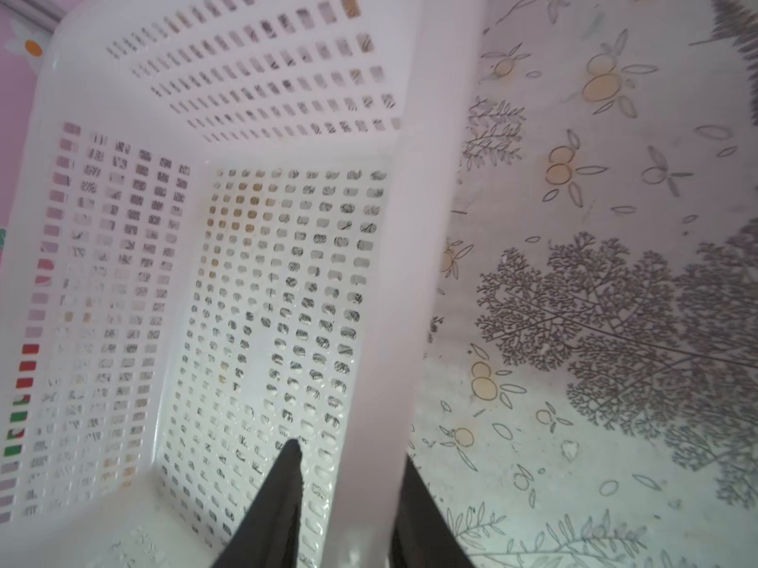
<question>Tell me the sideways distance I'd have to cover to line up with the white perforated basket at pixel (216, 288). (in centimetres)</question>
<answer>Left 9.3 cm.</answer>
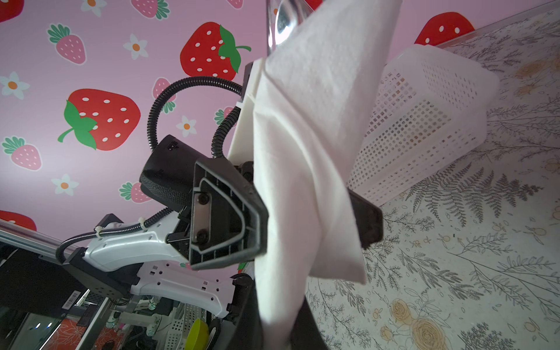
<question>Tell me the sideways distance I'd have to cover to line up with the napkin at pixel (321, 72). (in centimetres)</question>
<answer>Right 1.7 cm.</answer>
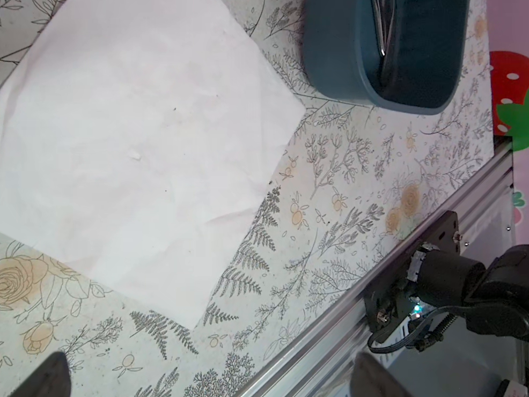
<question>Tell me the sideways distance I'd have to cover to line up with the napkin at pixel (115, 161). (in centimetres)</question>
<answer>Left 6.0 cm.</answer>
